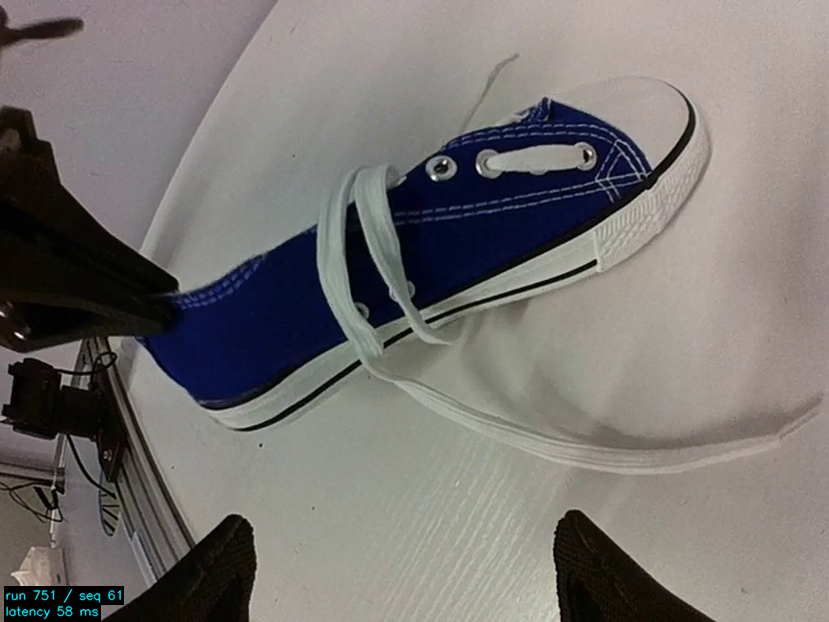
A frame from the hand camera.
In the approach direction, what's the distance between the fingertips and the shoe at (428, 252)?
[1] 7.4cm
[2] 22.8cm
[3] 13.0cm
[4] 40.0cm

[1]

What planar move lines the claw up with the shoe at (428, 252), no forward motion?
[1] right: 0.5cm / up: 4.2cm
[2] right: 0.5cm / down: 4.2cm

[1]

